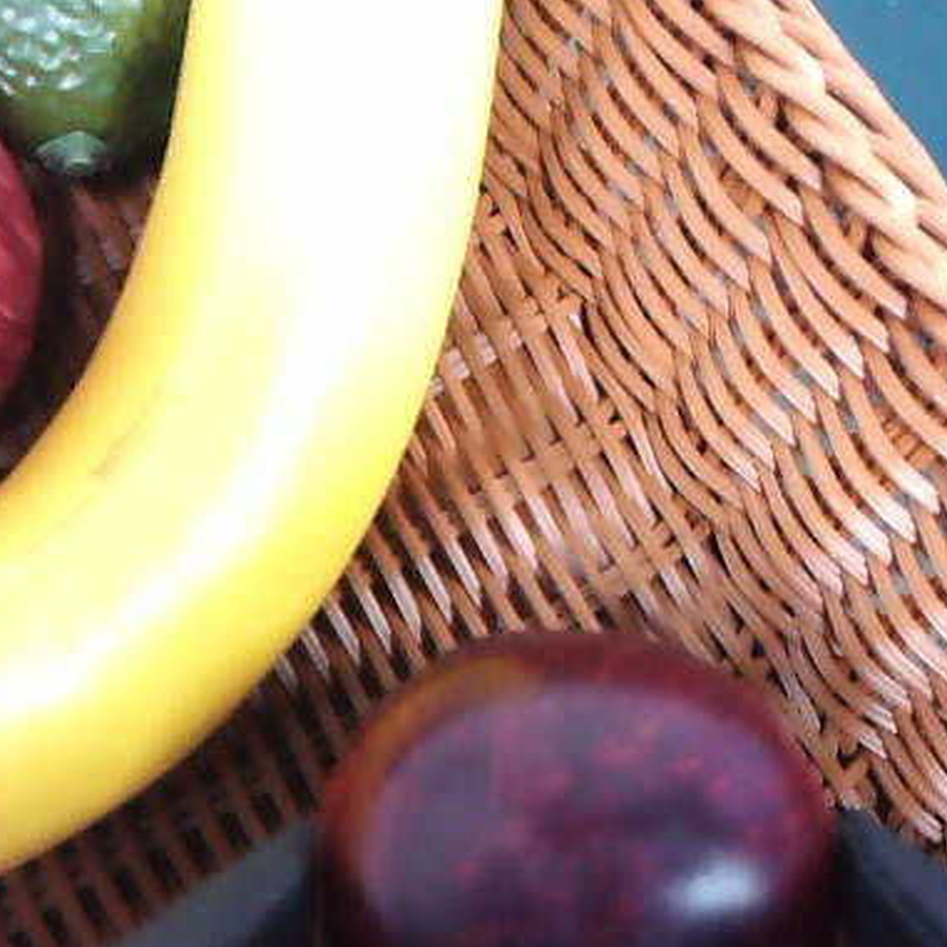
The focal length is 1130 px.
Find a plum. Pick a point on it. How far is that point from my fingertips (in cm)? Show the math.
Where the fingertips would meet: at (591, 846), depth: about 12.3 cm
Plum: at (577, 886), depth: about 9.9 cm
Forward = object depth - fingertip depth = 9.9 - 12.3 = -2.4 cm
Right of the fingertips: about -0.1 cm
Down from the fingertips: about -0.2 cm
Distance = sqrt(forward^2 + right^2 + down^2) = sqrt((-2.4)^2 + (-0.1)^2 + (-0.2)^2) = 2.4 cm
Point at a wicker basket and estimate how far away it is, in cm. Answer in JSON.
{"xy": [935, 550], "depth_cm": 15.0}
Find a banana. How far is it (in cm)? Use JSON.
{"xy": [192, 473], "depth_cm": 13.7}
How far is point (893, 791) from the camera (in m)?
0.173
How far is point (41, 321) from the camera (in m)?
0.163
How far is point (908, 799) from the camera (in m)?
0.171
